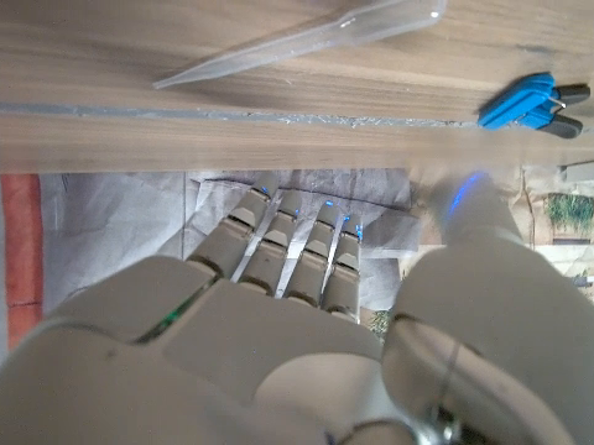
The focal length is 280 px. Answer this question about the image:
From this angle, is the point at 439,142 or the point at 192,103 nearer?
the point at 192,103

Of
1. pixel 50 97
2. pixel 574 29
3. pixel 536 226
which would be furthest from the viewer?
pixel 536 226

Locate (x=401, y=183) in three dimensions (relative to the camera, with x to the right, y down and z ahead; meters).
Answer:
(0.218, -0.074, 0.558)

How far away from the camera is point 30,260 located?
1.393 ft

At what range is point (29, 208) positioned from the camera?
424 mm

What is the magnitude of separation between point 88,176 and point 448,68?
0.484 metres

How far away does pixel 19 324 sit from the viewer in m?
0.420

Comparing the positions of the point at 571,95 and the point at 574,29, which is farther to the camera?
the point at 571,95

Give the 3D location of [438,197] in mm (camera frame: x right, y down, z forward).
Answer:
(304, -50, 568)

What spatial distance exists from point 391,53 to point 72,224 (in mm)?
486

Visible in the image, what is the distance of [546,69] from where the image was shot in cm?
17.0

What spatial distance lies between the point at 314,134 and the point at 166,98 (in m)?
0.141

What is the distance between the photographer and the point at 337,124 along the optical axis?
25.8 cm

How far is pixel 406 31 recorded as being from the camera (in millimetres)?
129

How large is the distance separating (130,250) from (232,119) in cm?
31.9

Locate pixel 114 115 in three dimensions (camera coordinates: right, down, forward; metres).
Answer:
(-0.133, -0.073, 0.220)

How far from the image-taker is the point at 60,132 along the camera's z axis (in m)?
0.252

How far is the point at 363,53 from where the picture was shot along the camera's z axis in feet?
0.480

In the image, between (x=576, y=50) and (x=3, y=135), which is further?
(x=3, y=135)

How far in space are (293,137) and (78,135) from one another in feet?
0.624

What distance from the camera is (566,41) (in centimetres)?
13.9

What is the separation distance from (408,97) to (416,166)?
1.197ft

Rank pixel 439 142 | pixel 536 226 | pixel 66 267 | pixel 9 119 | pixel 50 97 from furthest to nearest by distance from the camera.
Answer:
pixel 536 226
pixel 66 267
pixel 439 142
pixel 9 119
pixel 50 97
